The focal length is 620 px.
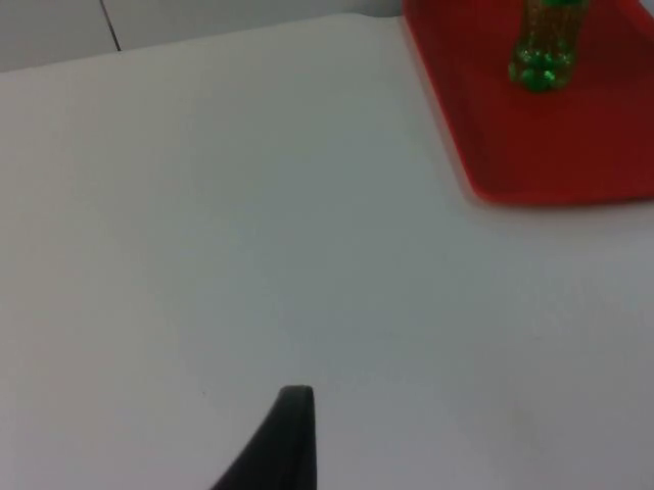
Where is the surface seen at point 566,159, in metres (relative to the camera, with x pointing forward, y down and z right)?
(0.557, -0.085, 0.208)

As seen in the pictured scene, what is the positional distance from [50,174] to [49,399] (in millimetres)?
236

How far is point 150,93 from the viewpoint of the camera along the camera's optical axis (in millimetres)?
651

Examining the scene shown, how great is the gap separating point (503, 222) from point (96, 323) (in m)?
0.330

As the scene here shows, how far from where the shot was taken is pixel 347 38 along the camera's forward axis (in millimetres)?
700

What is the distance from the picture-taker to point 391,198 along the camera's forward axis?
54.0 cm

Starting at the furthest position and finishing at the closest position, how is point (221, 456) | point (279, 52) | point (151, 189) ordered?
1. point (279, 52)
2. point (151, 189)
3. point (221, 456)

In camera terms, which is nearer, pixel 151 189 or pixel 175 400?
pixel 175 400

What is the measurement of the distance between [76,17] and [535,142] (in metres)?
0.486

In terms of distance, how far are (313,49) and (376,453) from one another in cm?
46.0

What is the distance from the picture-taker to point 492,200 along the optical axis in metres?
0.522

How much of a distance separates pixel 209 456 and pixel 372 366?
0.402ft

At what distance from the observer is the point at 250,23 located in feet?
2.354

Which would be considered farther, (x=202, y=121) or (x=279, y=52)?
(x=279, y=52)

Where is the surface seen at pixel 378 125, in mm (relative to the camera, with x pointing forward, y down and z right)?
(603, -127, 46)

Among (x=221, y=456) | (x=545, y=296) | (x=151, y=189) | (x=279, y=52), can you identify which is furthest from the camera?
(x=279, y=52)

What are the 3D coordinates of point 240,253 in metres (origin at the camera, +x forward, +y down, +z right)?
(0.508, -0.002, -0.073)

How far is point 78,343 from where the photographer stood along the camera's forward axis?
46.0 cm

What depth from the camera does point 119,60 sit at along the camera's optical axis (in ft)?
2.274

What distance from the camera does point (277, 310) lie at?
1.545 ft

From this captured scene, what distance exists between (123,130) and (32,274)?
18.1 cm

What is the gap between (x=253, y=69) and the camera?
2.201 ft

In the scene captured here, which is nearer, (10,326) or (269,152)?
(10,326)
